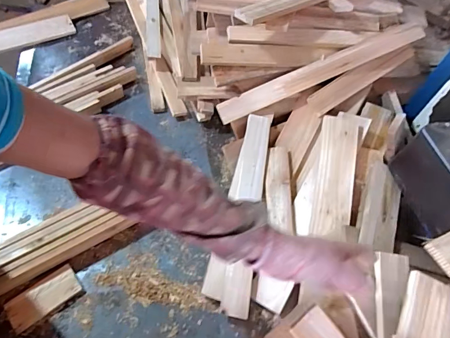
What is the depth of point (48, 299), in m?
0.645
